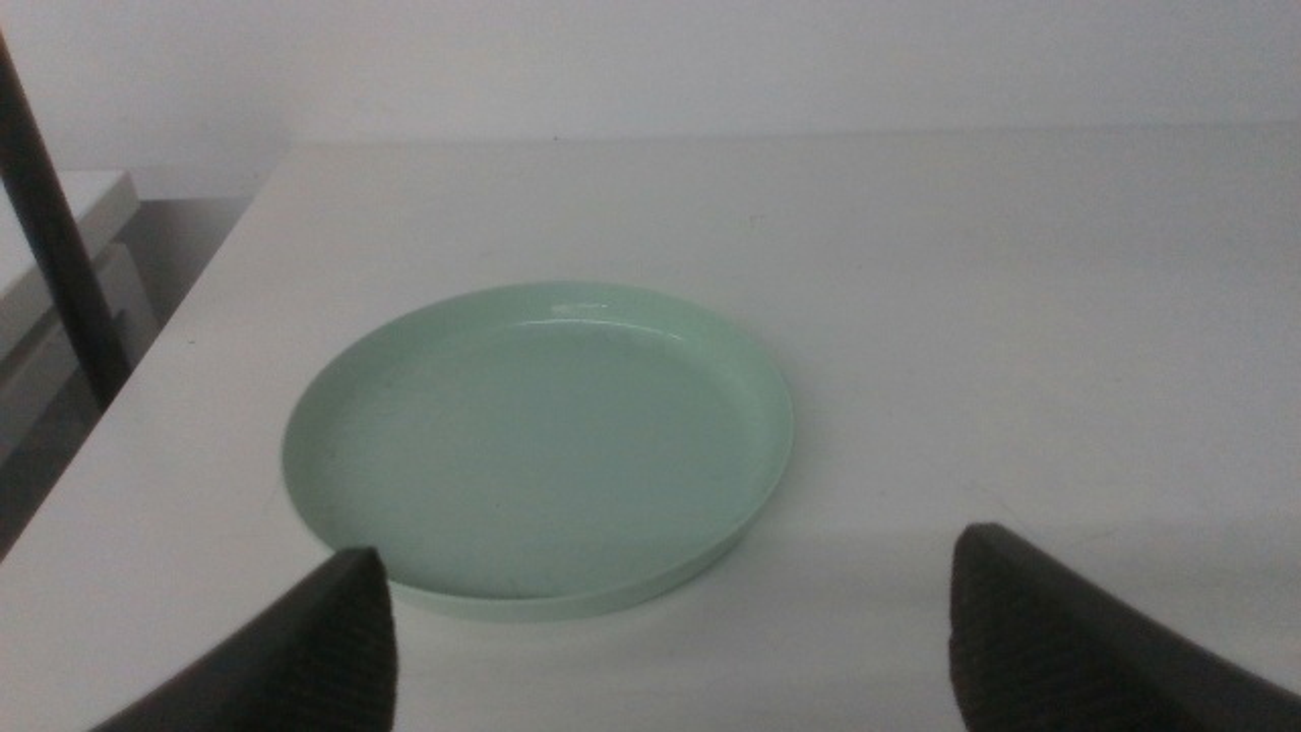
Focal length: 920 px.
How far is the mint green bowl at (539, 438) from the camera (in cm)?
31.9
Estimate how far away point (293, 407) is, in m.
0.368
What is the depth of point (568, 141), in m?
0.601
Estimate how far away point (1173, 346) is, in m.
0.392
